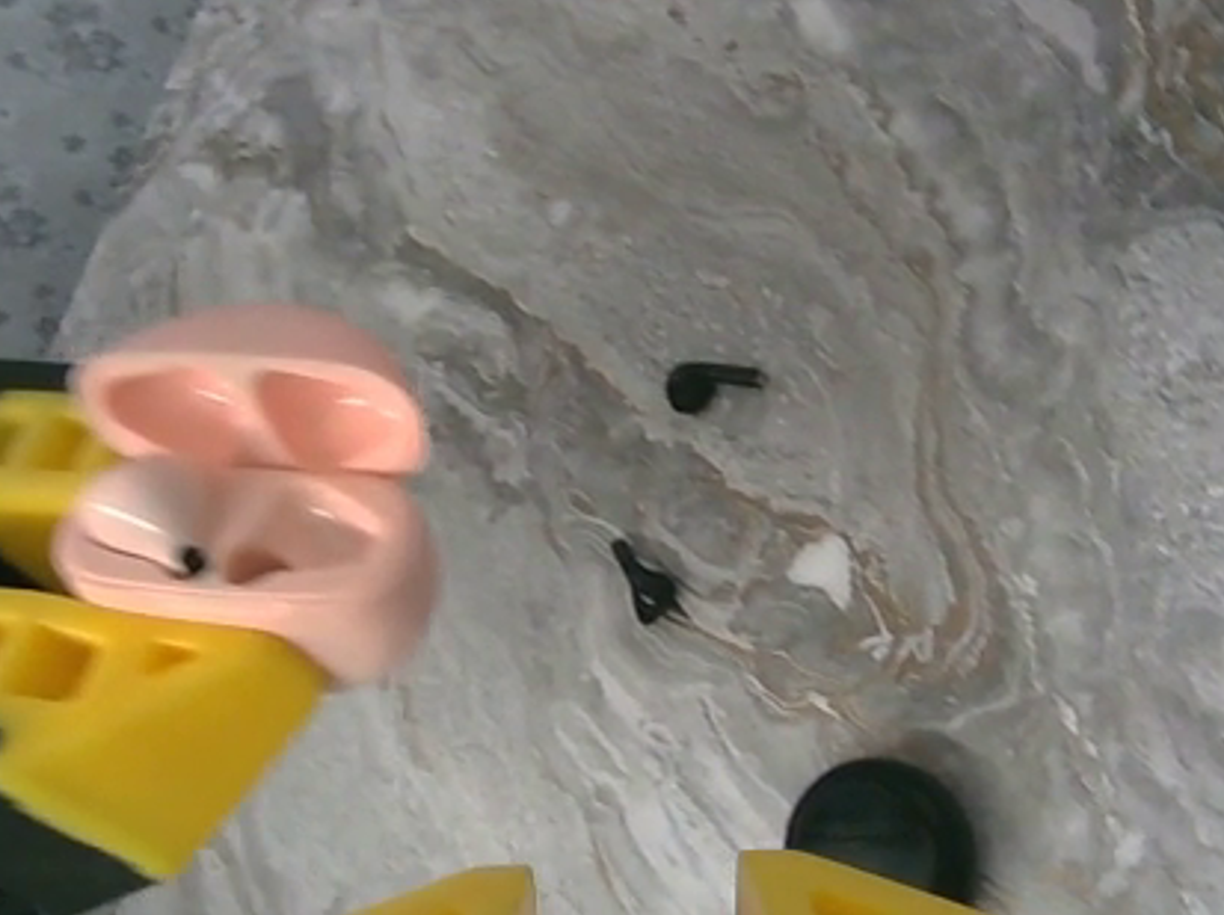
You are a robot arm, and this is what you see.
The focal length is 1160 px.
For my lab report, what is the width of the case lid? In cm, please. No need to be exact.
Answer:
2
How far back from the lens is the case lid? In cm, please. No need to be exact.
Answer:
15
Estimate the camera's range to the tiny black earbud at (694, 383). In cm, please. No need to be exact.
Answer:
36
